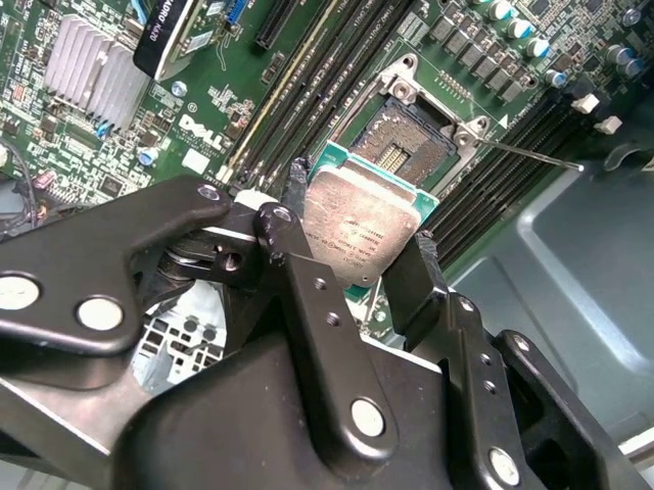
The distance from the camera to the thin lever at 531,155 is 19.2 centimeters.
Of the two, the cpu at 363,230 and pixel 290,346, the one nearest the camera is pixel 290,346.
From the viewpoint of this photo, pixel 96,181 is 24.8 centimeters away.
The picture puts pixel 442,244 at a depth of 27.2 centimeters.
In this photo, of pixel 225,64 and pixel 309,432, the more distant one is pixel 225,64.
